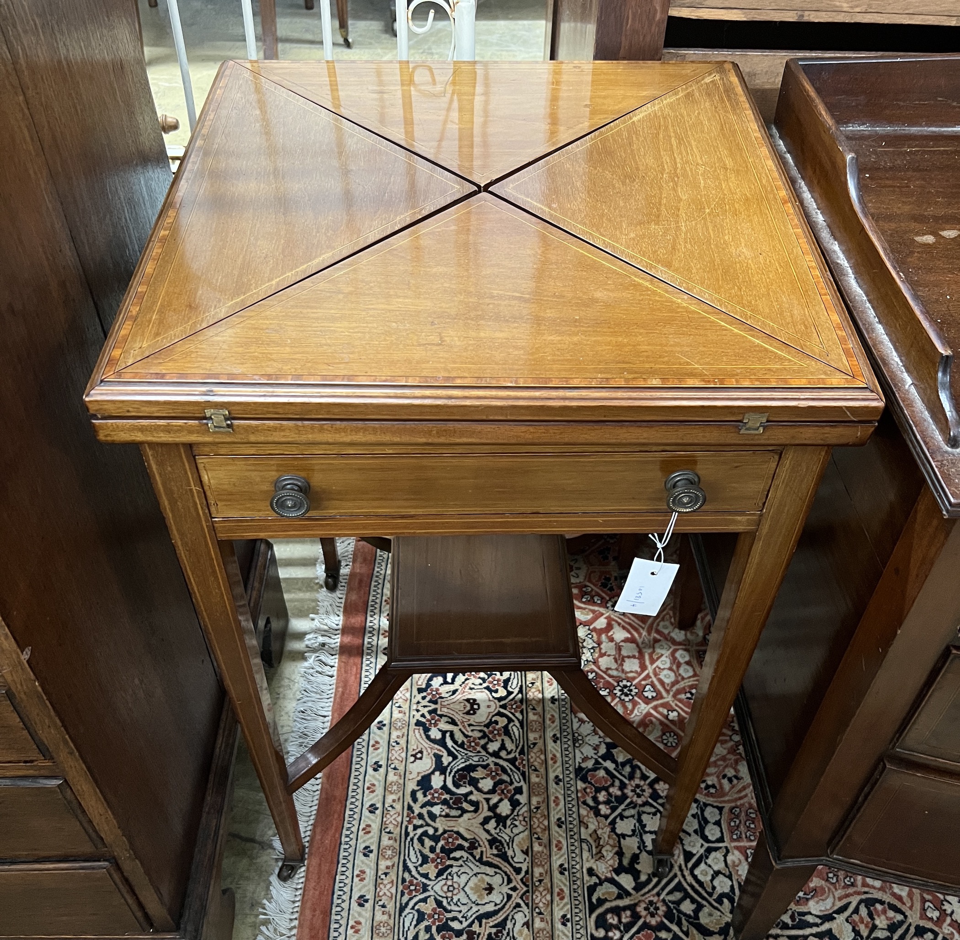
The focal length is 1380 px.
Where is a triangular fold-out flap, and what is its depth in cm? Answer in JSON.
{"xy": [487, 321], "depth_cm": 104.2}
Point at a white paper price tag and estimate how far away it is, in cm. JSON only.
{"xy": [646, 587], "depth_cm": 112.3}
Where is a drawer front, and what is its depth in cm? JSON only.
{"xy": [485, 484], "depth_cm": 106.1}
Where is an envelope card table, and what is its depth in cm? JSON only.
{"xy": [478, 333], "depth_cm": 103.1}
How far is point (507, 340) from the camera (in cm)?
102.6
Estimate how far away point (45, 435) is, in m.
1.049
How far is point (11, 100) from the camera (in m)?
1.007
